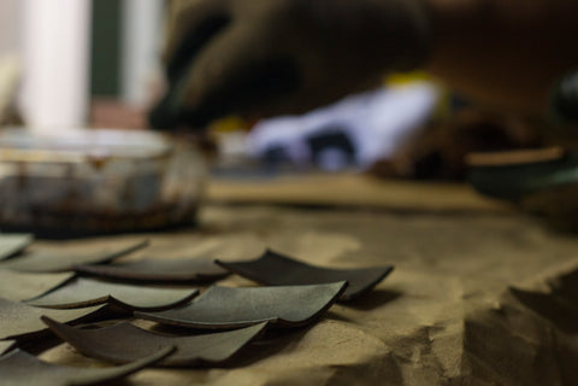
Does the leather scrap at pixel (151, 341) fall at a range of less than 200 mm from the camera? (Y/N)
N
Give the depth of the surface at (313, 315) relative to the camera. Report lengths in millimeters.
370
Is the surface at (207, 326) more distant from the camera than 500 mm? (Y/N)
N
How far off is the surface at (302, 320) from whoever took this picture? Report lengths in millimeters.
365
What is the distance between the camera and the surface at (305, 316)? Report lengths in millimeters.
368
